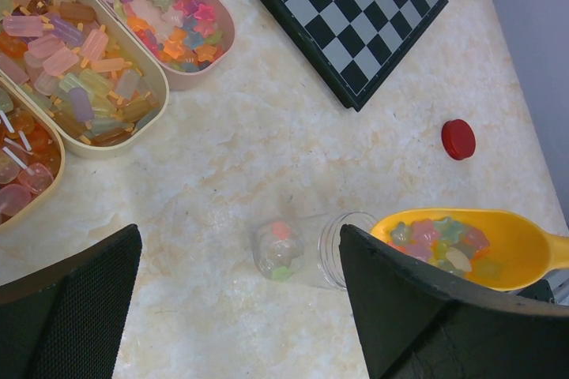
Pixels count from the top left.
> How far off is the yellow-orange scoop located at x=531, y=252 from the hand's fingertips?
228 mm
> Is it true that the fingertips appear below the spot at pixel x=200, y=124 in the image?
yes
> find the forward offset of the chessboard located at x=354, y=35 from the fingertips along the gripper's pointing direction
359 mm
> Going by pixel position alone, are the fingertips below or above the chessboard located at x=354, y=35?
below
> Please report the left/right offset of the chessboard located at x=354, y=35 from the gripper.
right by 148 mm
